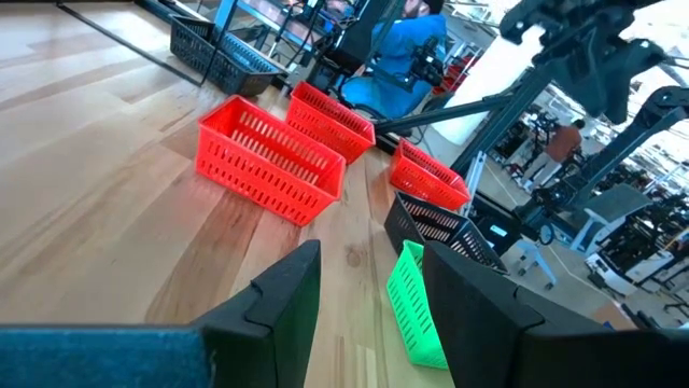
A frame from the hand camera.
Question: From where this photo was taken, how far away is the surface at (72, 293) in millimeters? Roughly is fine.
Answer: That's 205 millimeters.

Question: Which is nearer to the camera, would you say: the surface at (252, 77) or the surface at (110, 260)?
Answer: It's the surface at (110, 260).

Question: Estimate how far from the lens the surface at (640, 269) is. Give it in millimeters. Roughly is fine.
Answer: 2795 millimeters from the camera.

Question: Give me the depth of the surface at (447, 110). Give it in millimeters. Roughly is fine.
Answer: 733 millimeters or so.

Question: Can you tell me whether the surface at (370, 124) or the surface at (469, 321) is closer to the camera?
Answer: Going with the surface at (469, 321).

